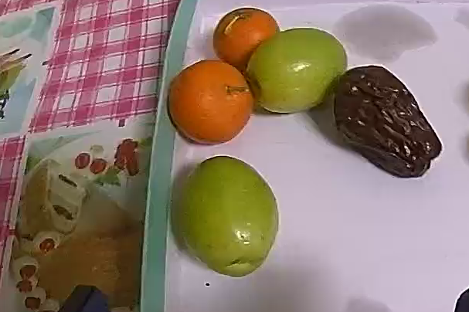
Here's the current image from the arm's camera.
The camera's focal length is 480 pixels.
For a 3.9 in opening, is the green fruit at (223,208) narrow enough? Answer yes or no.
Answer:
yes
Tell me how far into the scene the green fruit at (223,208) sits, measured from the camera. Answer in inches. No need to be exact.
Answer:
Depth: 7 in.
